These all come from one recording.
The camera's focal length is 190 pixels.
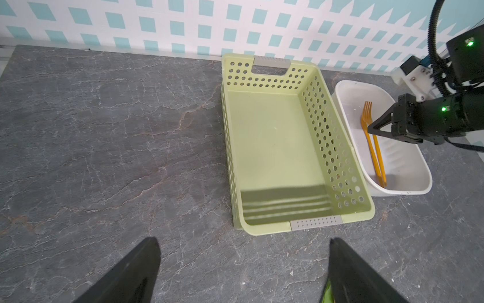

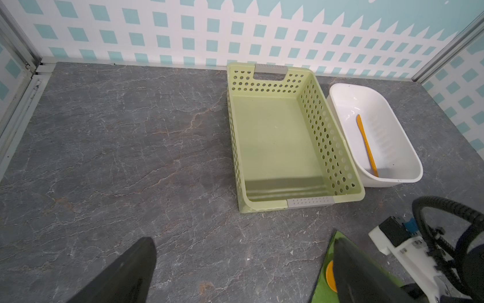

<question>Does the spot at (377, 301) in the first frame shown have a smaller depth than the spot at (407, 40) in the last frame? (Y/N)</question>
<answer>Y</answer>
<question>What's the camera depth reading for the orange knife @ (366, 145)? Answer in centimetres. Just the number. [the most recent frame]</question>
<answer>47.9</answer>
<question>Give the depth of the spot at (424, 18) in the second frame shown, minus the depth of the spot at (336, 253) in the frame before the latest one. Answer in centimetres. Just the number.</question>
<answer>44.0</answer>
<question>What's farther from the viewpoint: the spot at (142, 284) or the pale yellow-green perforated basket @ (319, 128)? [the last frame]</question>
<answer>pale yellow-green perforated basket @ (319, 128)</answer>
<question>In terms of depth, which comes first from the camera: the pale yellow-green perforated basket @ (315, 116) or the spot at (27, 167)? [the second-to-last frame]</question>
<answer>spot at (27, 167)</answer>
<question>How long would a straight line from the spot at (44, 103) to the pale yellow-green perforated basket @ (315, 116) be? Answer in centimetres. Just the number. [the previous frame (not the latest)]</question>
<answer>49.7</answer>
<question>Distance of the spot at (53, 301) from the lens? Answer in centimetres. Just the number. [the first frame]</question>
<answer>23.8</answer>
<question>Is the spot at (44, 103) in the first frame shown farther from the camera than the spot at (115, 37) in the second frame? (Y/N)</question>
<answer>N</answer>
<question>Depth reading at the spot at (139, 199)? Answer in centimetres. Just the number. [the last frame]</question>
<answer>33.2</answer>
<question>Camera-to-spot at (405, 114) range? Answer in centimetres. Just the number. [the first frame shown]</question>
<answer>31.7</answer>
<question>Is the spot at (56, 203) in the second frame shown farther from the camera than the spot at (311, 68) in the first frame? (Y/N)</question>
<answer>N</answer>
